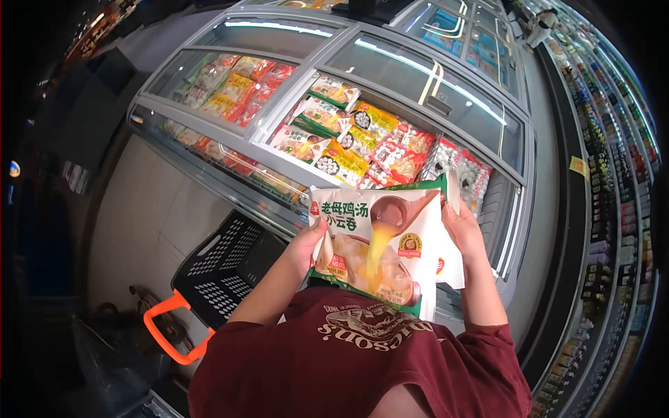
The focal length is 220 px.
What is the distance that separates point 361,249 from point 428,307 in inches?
4.42

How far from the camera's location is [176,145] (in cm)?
65.8

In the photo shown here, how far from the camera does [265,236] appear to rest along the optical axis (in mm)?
1238

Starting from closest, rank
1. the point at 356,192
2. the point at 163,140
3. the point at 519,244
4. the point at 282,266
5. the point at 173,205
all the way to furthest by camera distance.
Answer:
the point at 356,192
the point at 282,266
the point at 519,244
the point at 163,140
the point at 173,205

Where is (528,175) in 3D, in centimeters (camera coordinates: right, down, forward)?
(62.9, -14.3, 48.9)

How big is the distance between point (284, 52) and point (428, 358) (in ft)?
4.004

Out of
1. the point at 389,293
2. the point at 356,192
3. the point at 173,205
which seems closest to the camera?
the point at 389,293

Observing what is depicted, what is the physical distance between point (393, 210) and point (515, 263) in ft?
1.646

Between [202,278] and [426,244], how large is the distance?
978 mm

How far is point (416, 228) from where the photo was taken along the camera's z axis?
0.742ft

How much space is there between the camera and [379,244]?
255 mm

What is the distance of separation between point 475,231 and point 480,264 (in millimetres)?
47

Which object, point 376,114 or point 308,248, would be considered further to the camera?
point 376,114

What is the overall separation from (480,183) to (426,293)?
85.1 cm

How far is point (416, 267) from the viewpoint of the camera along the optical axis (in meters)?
0.225

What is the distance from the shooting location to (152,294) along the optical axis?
3.439ft

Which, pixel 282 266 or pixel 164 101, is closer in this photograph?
pixel 282 266

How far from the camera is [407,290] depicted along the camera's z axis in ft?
0.762

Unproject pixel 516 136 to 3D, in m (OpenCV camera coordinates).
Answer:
(0.672, -0.310, 0.553)

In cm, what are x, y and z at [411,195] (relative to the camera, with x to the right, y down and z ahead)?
(8.3, -2.6, 23.3)

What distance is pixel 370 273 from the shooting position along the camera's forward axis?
263 millimetres

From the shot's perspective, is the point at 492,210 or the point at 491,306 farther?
the point at 492,210

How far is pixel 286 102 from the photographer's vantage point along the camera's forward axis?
1.694 feet
